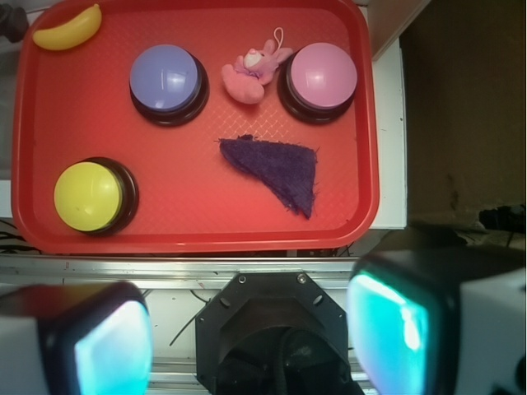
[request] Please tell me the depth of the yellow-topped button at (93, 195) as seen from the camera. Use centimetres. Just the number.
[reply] 25.8
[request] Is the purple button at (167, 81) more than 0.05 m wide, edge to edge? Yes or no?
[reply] Yes.
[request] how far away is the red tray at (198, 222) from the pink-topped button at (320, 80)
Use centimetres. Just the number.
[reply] 20.1
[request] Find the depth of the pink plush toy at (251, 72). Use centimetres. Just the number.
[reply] 28.1
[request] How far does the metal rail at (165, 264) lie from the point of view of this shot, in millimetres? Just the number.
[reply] 286
